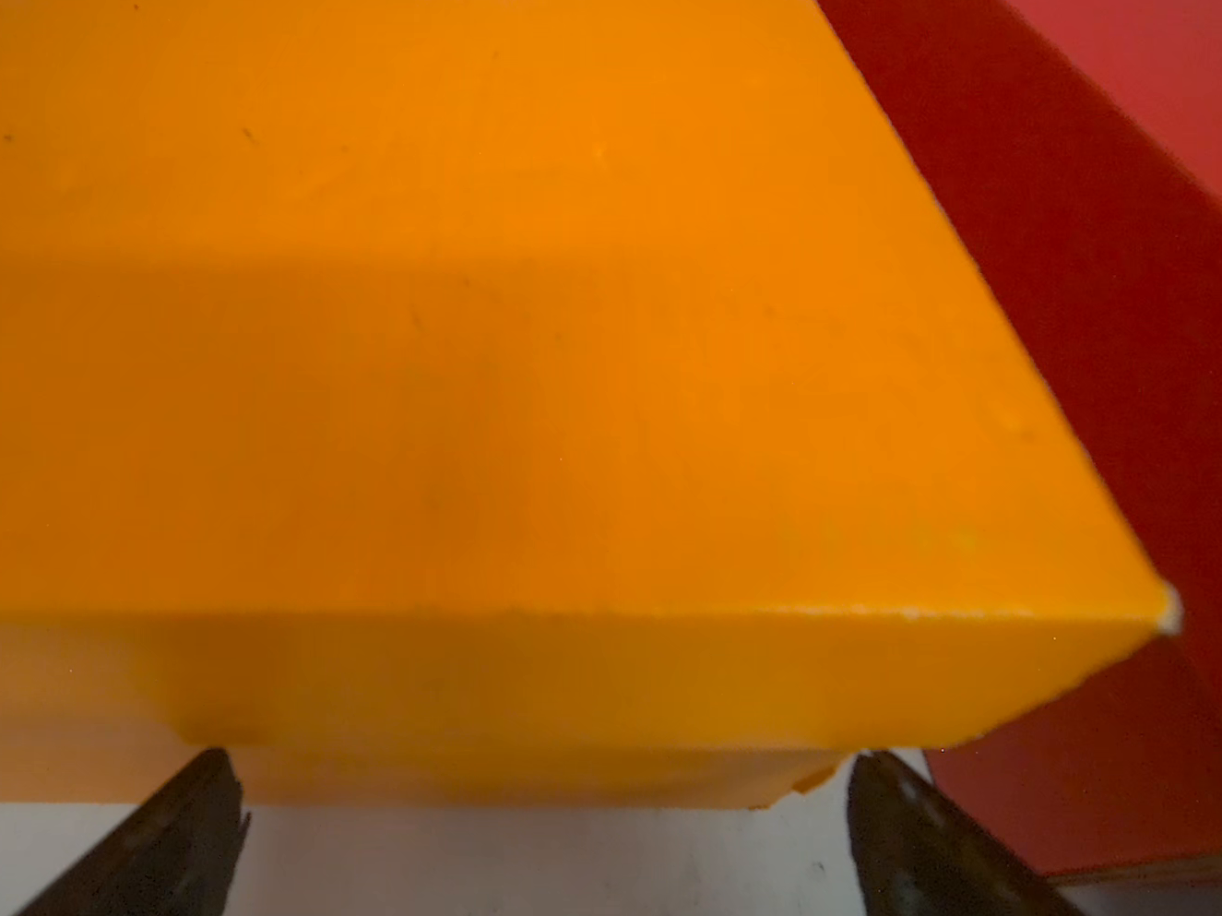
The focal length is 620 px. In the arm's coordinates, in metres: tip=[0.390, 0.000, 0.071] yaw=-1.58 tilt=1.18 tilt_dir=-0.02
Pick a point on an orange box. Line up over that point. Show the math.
Orange box: pixel (317, 320)
Going straight down, the gripper lands at: (529, 851)
Offset right in the picture ≈ -0.028 m
Offset up in the picture ≈ 0.037 m
Picture right, in the arm's axes = (cos(yaw), sin(yaw)) = (cos(-1.58), sin(-1.58)) = (-0.009, -1.000)
Picture up, in the arm's axes = (-sin(yaw), cos(yaw)) = (1.000, -0.009)
Move = offset right × picture right + offset up × picture up = -0.028 × (-0.009, -1.000) + 0.037 × (1.000, -0.009) = (0.037, 0.028) m
Target = tip + move = (0.390, 0.000) + (0.037, 0.028) = (0.427, 0.028) m
Length of the move = √(0.037² + 0.028²) = 0.046 m
Lined up before the move (within 0.02 m)? 0.046 ≥ 0.02, so no
